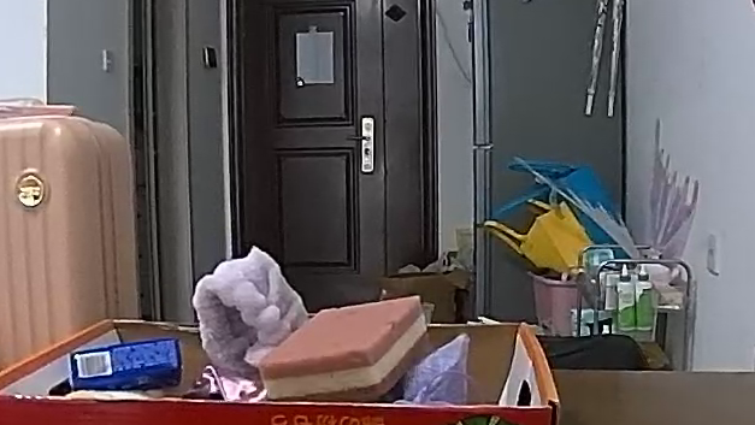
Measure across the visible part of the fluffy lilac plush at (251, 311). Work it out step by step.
True span ≈ 6.9 cm
Opposite edges: (203, 344), (291, 286)
Span in pixels = √((291 − 203)² + (344 − 286)²) = 105 px
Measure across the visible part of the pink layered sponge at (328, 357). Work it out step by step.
True span ≈ 9.7 cm
Opposite edges: (261, 369), (422, 342)
Span in pixels = √((422 − 261)² + (369 − 342)²) = 163 px
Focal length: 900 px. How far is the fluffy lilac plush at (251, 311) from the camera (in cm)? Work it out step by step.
Distance = focal length × true span ÷ span in pixels = 900 × 6.9 ÷ 105 = 59.1 cm
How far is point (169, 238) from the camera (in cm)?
414.3
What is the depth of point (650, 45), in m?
2.526
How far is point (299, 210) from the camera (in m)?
5.013
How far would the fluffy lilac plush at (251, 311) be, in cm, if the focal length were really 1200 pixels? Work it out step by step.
Distance = focal length × true span ÷ span in pixels = 1200 × 6.9 ÷ 105 = 78.9 cm
